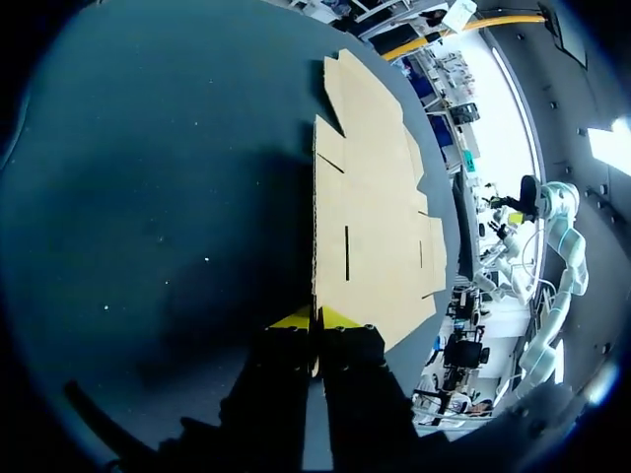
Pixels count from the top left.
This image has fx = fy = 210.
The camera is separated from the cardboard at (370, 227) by 19 centimetres.
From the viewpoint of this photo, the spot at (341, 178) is 17 centimetres away.
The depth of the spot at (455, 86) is 286 centimetres.
